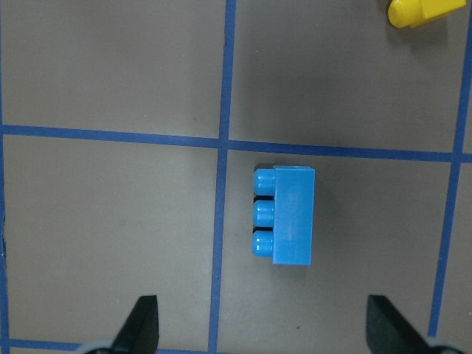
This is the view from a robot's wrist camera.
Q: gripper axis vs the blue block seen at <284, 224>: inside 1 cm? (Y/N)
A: N
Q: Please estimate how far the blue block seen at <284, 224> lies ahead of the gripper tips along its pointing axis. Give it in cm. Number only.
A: 17.2
